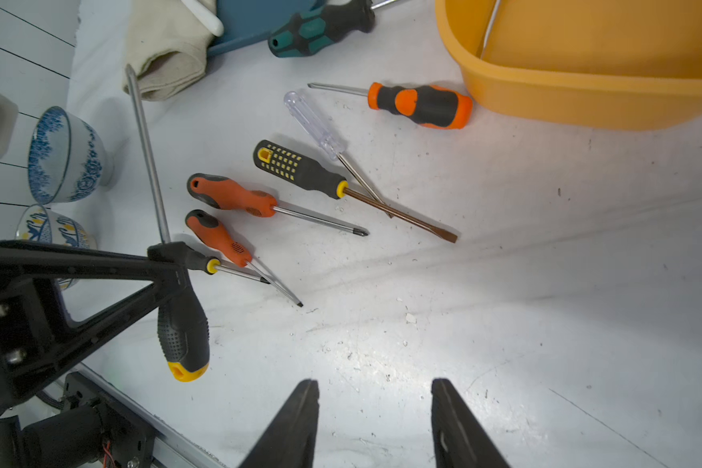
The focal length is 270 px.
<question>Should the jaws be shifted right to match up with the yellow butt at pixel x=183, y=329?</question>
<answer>no</answer>
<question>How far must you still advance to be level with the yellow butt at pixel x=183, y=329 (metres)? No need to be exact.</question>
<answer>0.06 m.</answer>
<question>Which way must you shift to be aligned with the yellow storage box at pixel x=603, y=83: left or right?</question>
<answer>Right, I think.</answer>
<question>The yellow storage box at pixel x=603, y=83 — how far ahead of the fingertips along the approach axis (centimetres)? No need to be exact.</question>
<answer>7 cm in the pointing direction.</answer>
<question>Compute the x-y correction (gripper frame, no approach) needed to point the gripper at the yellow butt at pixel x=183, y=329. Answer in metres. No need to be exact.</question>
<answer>The alignment correction needed for the yellow butt at pixel x=183, y=329 in gripper coordinates is 0.12 m to the left and 0.03 m down.</answer>
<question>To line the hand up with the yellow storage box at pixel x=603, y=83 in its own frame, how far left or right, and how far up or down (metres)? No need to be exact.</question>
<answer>You'd move 0.10 m to the right and 0.09 m up.</answer>
